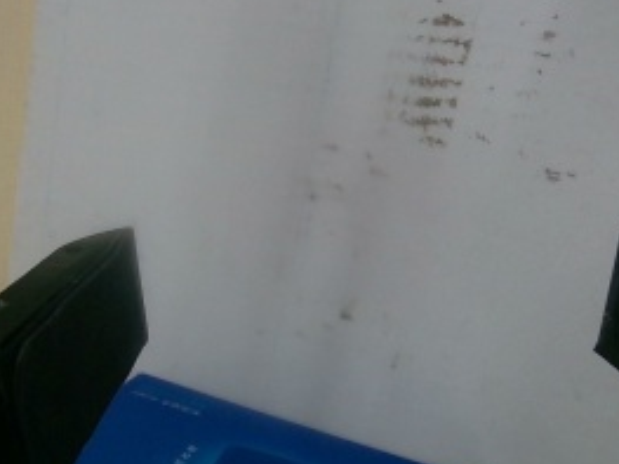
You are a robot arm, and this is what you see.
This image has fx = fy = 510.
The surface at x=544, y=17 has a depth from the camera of twenty-seven centimetres.
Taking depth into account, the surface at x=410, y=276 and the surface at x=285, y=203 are nine centimetres apart.
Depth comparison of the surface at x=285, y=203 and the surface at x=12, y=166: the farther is the surface at x=12, y=166.
